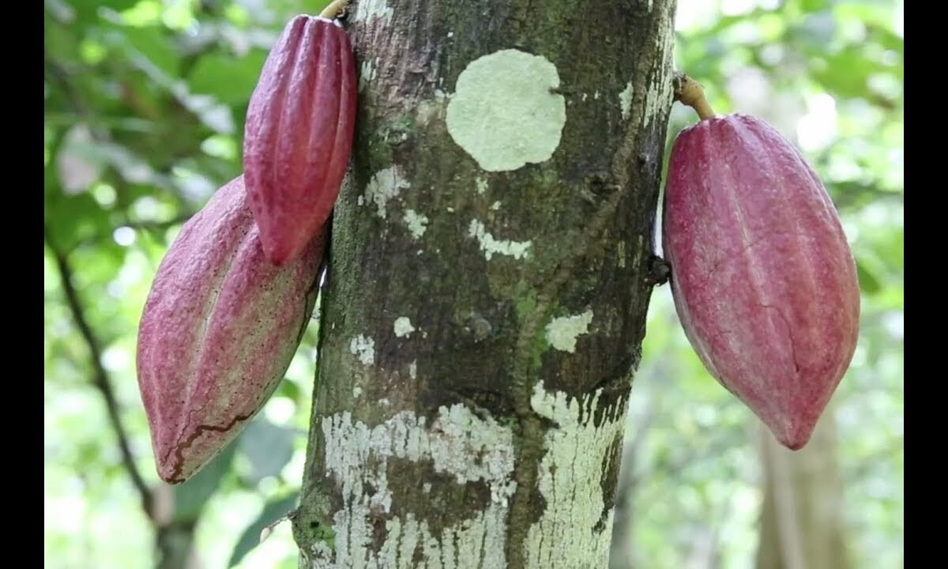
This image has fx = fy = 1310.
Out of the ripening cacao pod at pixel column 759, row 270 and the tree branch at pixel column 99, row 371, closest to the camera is the ripening cacao pod.
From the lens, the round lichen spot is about 26 inches away.
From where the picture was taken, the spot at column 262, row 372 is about 27 inches away.
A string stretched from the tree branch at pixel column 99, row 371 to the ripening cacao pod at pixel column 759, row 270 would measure 32 inches.
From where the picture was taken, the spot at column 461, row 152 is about 26 inches away.
